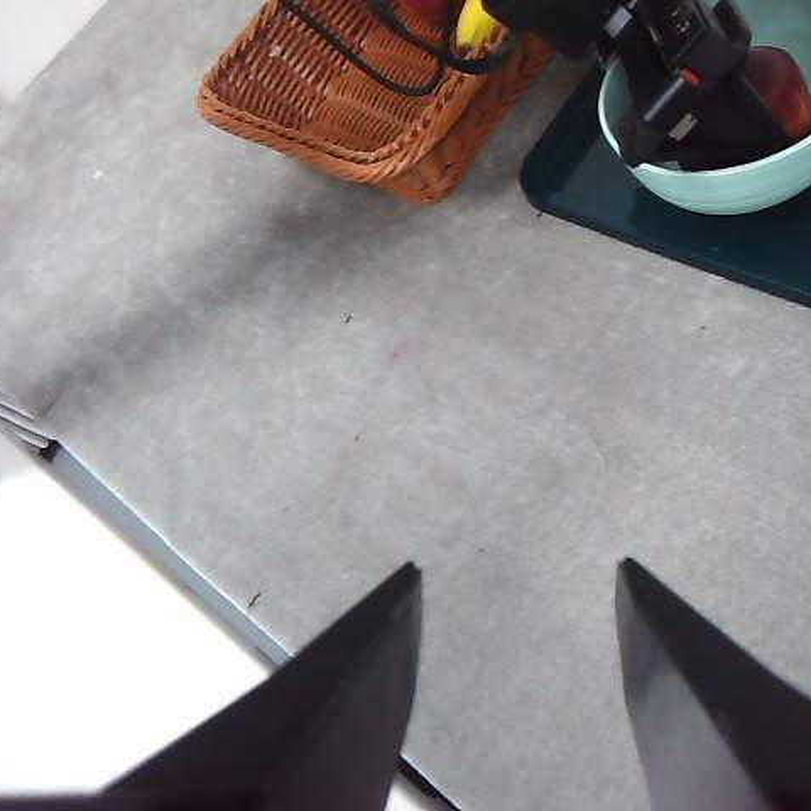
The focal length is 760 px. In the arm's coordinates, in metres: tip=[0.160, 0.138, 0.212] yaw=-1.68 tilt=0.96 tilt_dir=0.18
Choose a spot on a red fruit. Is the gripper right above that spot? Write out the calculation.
Red fruit: pixel (774, 71)
Where the gripper would land: (712, 737)
Gap right in the picture ≈ 0.068 m
Gap up in the picture ≈ 0.246 m
Picture right, in the arm's axes = (cos(yaw), sin(yaw)) = (cos(-1.68), sin(-1.68)) = (-0.109, -0.994)
Picture up, in the arm's axes = (-sin(yaw), cos(yaw)) = (0.994, -0.109)
Move = gap right · picture right + gap up · picture up = 0.068 · (-0.109, -0.994) + 0.246 · (0.994, -0.109) = (0.237, -0.094) m
Target = tip + move = (0.160, 0.138) + (0.237, -0.094) = (0.397, 0.044) m
Distance to move = √(0.237² + (-0.094)²) = 0.255 m
Lined up (within 0.02 m)? 0.255 ≥ 0.02, so no
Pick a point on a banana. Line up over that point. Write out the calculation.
Banana: pixel (470, 26)
Where the gripper would land: (712, 737)
Gap right in the picture ≈ -0.075 m
Gap up in the picture ≈ 0.357 m
Picture right, in the arm's axes = (cos(yaw), sin(yaw)) = (cos(-1.68), sin(-1.68)) = (-0.109, -0.994)
Picture up, in the arm's axes = (-sin(yaw), cos(yaw)) = (0.994, -0.109)
Move = gap right · picture right + gap up · picture up = -0.075 · (-0.109, -0.994) + 0.357 · (0.994, -0.109) = (0.363, 0.036) m
Target = tip + move = (0.160, 0.138) + (0.363, 0.036) = (0.523, 0.174) m
Distance to move = √(0.363² + 0.036²) = 0.365 m
Lined up already (within 0.02 m)? 0.365 ≥ 0.02, so no
